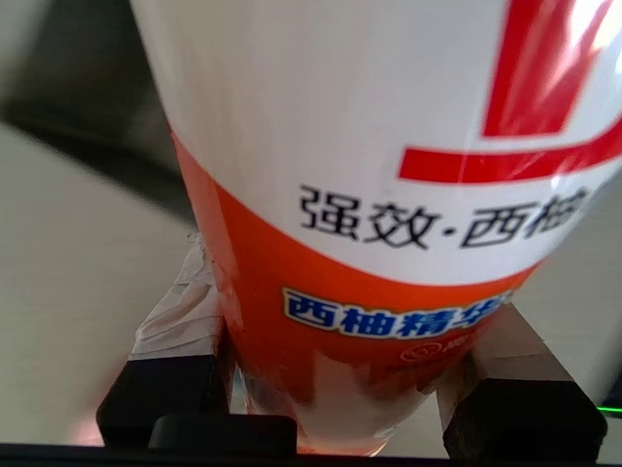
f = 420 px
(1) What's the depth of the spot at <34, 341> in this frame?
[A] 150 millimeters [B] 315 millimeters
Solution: B
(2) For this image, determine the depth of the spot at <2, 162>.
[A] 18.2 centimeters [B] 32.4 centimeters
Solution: B
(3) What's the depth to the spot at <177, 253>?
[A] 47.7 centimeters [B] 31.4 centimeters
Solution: B
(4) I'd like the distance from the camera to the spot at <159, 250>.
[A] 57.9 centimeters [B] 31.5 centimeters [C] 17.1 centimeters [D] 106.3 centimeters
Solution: B
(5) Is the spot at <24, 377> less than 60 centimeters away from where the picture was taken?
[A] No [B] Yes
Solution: B
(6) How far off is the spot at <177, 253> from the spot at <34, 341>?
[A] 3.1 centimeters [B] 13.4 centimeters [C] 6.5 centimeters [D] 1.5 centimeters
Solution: B
